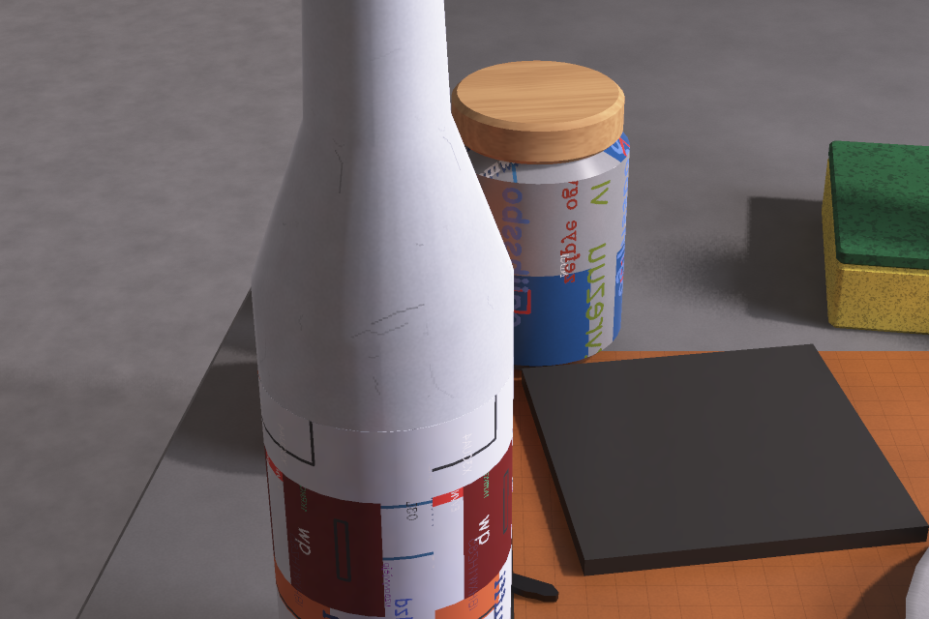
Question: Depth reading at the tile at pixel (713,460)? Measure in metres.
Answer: 0.523 m

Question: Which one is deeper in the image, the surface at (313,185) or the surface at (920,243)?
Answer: the surface at (920,243)

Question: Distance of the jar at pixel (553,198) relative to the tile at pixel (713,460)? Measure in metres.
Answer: 0.102 m

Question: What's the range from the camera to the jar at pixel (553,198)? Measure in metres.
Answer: 0.540 m

